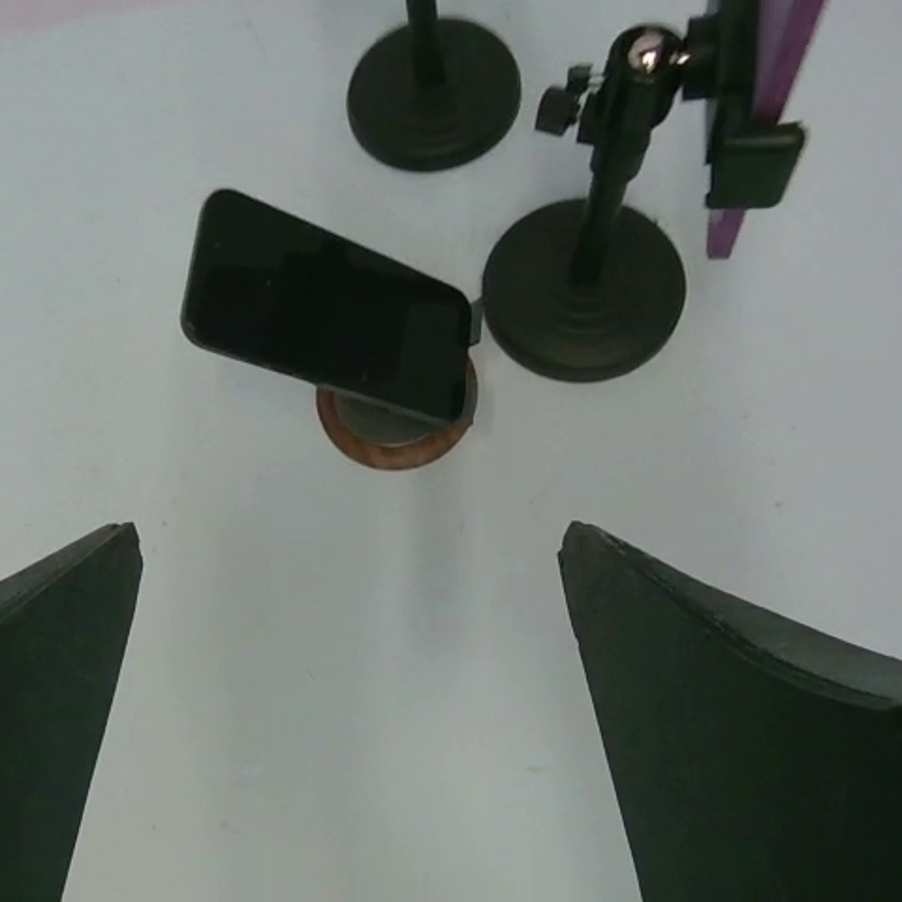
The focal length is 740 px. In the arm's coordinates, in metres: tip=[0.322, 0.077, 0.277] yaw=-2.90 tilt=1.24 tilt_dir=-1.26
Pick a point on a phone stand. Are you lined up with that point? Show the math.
Phone stand: pixel (435, 89)
Going straight down, the gripper lands at: (457, 651)
Offset right in the picture ≈ 0.007 m (measured in the arm's xy plane; from this camera angle, the point appears left of the landing spot)
Offset up in the picture ≈ 0.342 m
Picture right, in the arm's axes = (cos(yaw), sin(yaw)) = (cos(-2.90), sin(-2.90)) = (-0.971, -0.239)
Picture up, in the arm's axes = (-sin(yaw), cos(yaw)) = (0.239, -0.971)
Move = offset right × picture right + offset up × picture up = 0.007 × (-0.971, -0.239) + 0.342 × (0.239, -0.971) = (0.075, -0.334) m
New position = tip + move = (0.322, 0.077) + (0.075, -0.334) = (0.397, -0.257) m
Length of the move = √(0.075² + (-0.334)²) = 0.342 m
Lined up (within 0.02 m)? 0.342 ≥ 0.02, so no
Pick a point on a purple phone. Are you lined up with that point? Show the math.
Purple phone: pixel (790, 36)
Going straight down, the gripper lands at: (457, 651)
Offset right in the picture ≈ 0.116 m
Offset up in the picture ≈ 0.136 m
Picture right, in the arm's axes = (cos(yaw), sin(yaw)) = (cos(-2.90), sin(-2.90)) = (-0.971, -0.239)
Picture up, in the arm's axes = (-sin(yaw), cos(yaw)) = (0.239, -0.971)
Move = offset right × picture right + offset up × picture up = 0.116 × (-0.971, -0.239) + 0.136 × (0.239, -0.971) = (-0.080, -0.160) m
New position = tip + move = (0.322, 0.077) + (-0.080, -0.160) = (0.242, -0.083) m
Length of the move = √((-0.080)² + (-0.160)²) = 0.179 m
Lined up (within 0.02 m)? 0.179 ≥ 0.02, so no
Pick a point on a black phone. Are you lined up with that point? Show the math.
Black phone: pixel (290, 299)
Going straight down, the gripper lands at: (457, 651)
Offset right in the picture ≈ -0.053 m
Offset up in the picture ≈ 0.136 m
Picture right, in the arm's axes = (cos(yaw), sin(yaw)) = (cos(-2.90), sin(-2.90)) = (-0.971, -0.239)
Picture up, in the arm's axes = (-sin(yaw), cos(yaw)) = (0.239, -0.971)
Move = offset right × picture right + offset up × picture up = -0.053 × (-0.971, -0.239) + 0.136 × (0.239, -0.971) = (0.084, -0.119) m
New position = tip + move = (0.322, 0.077) + (0.084, -0.119) = (0.406, -0.042) m
Length of the move = √(0.084² + (-0.119)²) = 0.146 m
Lined up (within 0.02 m)? 0.146 ≥ 0.02, so no
